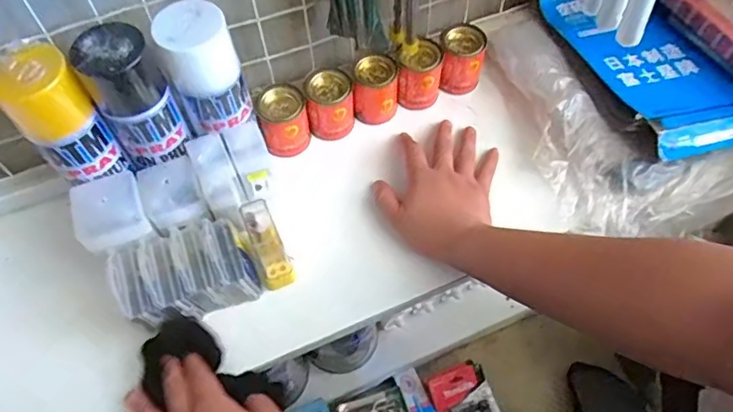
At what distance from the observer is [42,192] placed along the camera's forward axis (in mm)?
608

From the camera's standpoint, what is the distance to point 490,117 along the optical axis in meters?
0.670

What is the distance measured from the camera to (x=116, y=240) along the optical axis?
513 mm

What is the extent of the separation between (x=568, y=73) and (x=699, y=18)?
0.530 ft

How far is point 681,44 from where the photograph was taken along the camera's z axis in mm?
636

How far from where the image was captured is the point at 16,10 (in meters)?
0.490

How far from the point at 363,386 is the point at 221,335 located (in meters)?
0.357

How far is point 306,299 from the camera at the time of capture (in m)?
0.557

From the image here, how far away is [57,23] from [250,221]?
25.9 centimetres

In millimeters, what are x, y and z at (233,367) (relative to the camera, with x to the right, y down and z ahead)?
(-126, 153, 514)

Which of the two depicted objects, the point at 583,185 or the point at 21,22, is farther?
the point at 583,185

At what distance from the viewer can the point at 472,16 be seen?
2.402 feet

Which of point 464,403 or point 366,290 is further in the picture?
point 464,403

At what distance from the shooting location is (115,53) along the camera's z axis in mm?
451

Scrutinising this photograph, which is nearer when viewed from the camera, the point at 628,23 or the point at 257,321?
the point at 628,23

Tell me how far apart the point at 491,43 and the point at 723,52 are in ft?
0.850

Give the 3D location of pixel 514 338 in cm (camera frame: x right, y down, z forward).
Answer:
(22.6, 20.3, 82.8)

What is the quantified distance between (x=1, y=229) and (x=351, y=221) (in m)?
0.385

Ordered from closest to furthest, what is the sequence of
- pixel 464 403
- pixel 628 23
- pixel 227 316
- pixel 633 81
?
pixel 628 23, pixel 227 316, pixel 633 81, pixel 464 403

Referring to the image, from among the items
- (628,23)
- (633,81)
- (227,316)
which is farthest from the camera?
(633,81)

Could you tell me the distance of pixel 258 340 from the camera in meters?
0.531

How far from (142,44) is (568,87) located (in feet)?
1.463

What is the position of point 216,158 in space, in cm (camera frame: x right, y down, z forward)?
(-14.5, -4.6, 52.5)
